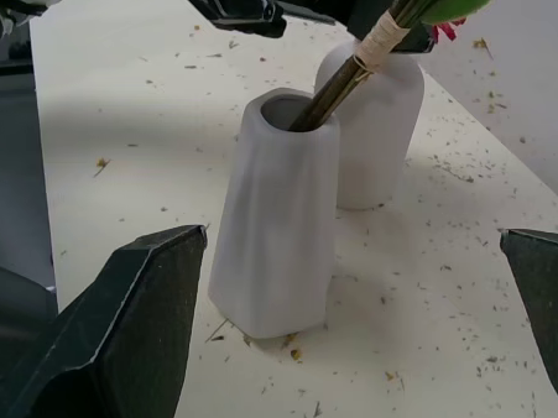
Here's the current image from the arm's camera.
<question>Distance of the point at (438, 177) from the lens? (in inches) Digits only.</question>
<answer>15.4</answer>
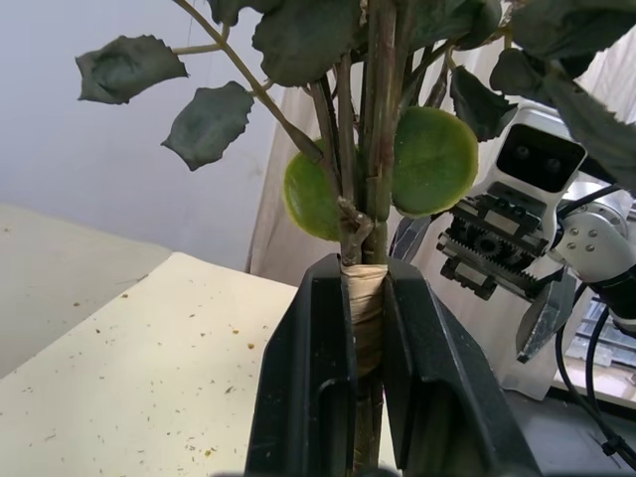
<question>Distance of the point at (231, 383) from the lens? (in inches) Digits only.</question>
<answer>14.6</answer>
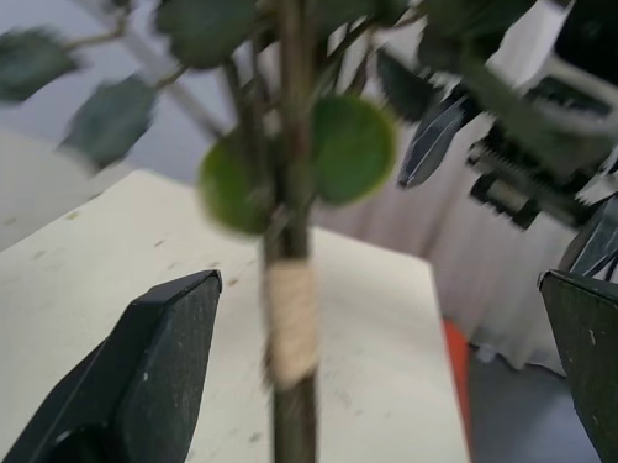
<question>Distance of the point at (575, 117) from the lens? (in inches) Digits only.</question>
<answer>8.1</answer>
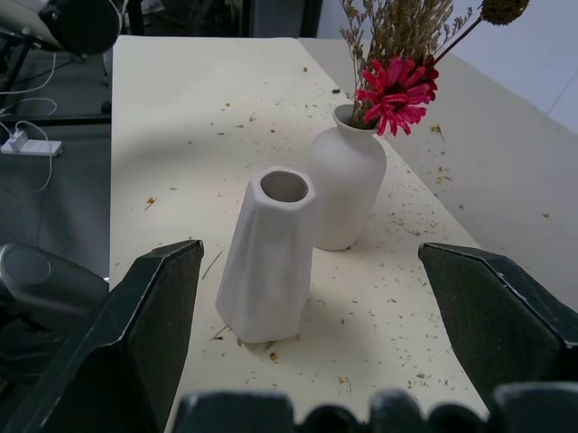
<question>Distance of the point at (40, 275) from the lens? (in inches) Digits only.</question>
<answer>17.3</answer>
